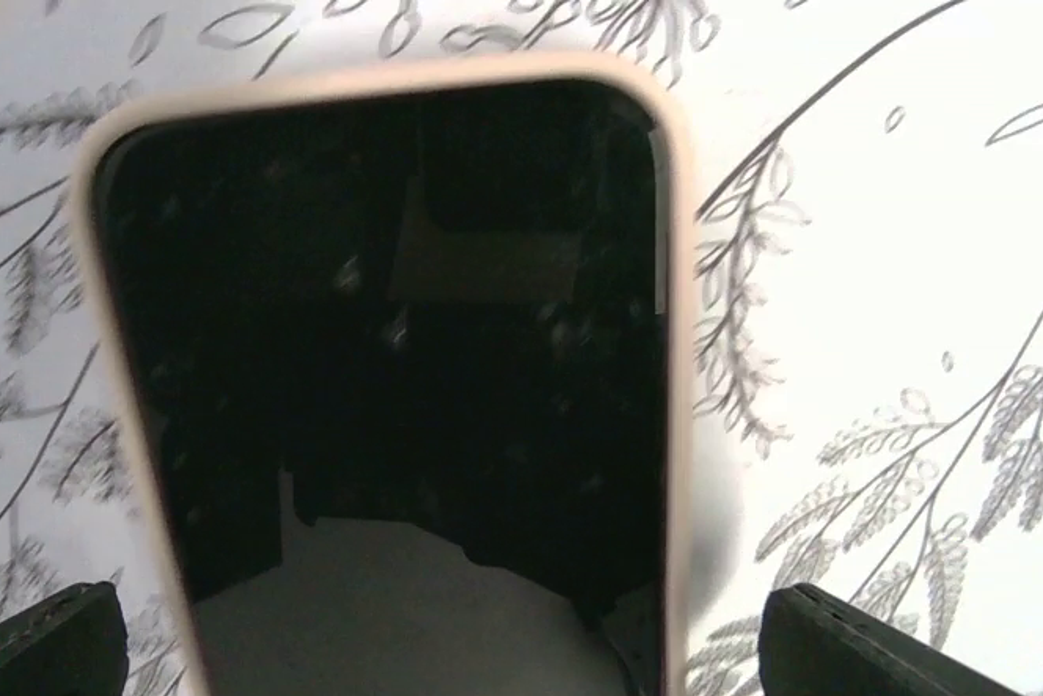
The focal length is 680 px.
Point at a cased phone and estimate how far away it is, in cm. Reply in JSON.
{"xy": [393, 393], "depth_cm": 10.0}
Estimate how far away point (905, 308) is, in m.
0.09
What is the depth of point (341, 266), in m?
0.09
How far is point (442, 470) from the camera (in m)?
0.10
